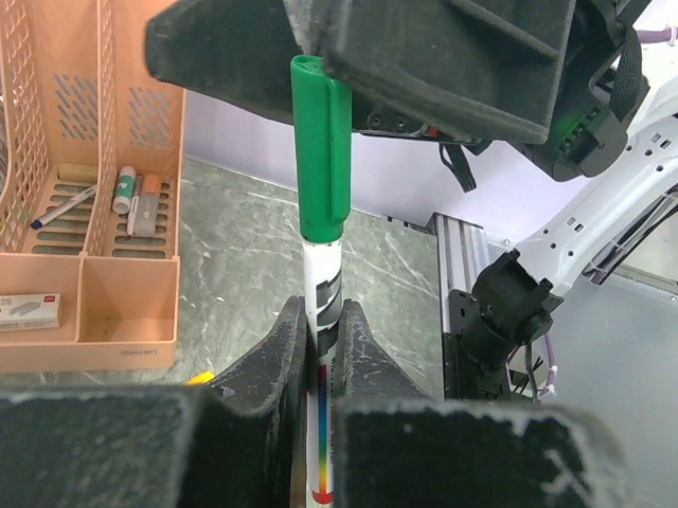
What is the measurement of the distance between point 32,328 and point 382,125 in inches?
16.05

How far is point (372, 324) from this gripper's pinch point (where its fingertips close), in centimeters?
43.4

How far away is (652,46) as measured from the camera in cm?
29.6

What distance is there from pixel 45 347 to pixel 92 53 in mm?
342

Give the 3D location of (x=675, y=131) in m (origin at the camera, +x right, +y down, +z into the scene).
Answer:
(0.306, -0.111, 0.404)

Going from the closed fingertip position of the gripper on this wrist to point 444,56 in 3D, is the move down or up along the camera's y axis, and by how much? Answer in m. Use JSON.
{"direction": "up", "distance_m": 0.060}

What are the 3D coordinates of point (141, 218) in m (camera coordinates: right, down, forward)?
(-0.247, -0.044, 0.578)

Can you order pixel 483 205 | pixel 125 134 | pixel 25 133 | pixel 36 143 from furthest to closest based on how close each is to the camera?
pixel 483 205 > pixel 125 134 > pixel 36 143 > pixel 25 133

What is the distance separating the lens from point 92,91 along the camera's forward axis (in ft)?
1.844

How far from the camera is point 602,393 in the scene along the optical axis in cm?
59.5

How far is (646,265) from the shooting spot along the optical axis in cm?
99.1

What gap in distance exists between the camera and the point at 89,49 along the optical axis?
0.527 m

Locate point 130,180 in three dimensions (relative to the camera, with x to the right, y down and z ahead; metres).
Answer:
(-0.276, -0.098, 0.613)

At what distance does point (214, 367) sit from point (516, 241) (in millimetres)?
588

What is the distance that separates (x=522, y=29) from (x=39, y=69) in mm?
594

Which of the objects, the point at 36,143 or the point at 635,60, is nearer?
the point at 635,60

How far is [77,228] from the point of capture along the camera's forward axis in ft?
1.807

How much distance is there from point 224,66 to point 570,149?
0.681 ft

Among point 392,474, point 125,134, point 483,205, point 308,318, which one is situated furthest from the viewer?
point 483,205

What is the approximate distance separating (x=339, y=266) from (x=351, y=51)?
0.054m

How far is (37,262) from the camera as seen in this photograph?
407 mm

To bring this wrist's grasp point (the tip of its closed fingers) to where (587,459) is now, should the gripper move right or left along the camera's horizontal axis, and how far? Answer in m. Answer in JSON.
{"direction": "right", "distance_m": 0.020}

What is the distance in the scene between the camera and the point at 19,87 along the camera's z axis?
18.87 inches

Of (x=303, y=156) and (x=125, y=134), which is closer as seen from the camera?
(x=303, y=156)

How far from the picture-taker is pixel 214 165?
2.410ft

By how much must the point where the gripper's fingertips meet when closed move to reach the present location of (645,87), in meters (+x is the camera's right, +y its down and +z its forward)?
(0.182, -0.116, 0.112)

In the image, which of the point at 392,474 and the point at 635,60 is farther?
the point at 635,60
